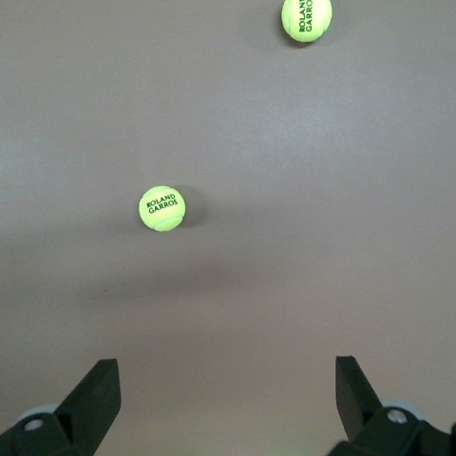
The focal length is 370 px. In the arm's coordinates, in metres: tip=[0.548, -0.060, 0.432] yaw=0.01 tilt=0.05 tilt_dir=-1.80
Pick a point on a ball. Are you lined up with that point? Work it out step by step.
Ball: pixel (161, 206)
Going straight down, the gripper lands at: (245, 221)
Error right in the picture ≈ -0.119 m
Error up in the picture ≈ 0.033 m
Picture right, in the arm's axes = (cos(yaw), sin(yaw)) = (cos(0.01), sin(0.01)) = (1.000, 0.010)
Picture up, in the arm's axes = (-sin(yaw), cos(yaw)) = (-0.010, 1.000)
Move = error right × picture right + error up × picture up = -0.119 × (1.000, 0.010) + 0.033 × (-0.010, 1.000) = (-0.119, 0.032) m
Goal = tip + move = (0.548, -0.060) + (-0.119, 0.032) = (0.429, -0.028) m
Length of the move = √((-0.119)² + 0.032²) = 0.123 m
Lined up (within 0.02 m)? 0.123 ≥ 0.02, so no
